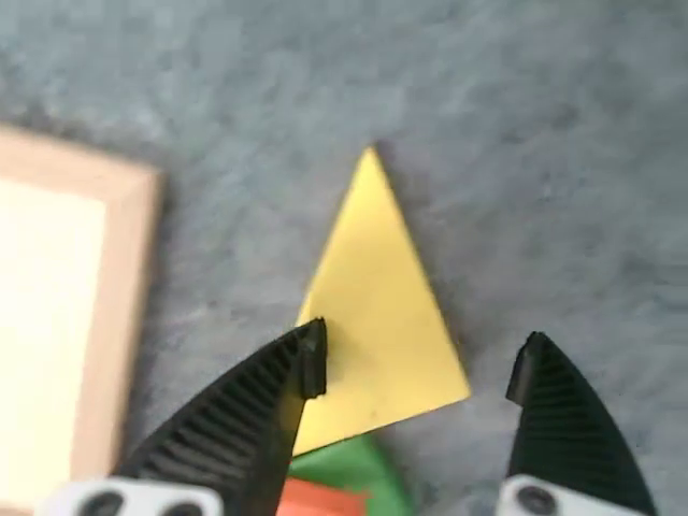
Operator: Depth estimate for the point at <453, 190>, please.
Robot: 0.116 m
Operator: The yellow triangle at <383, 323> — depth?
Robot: 0.125 m
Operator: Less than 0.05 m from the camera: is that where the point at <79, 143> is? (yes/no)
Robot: no
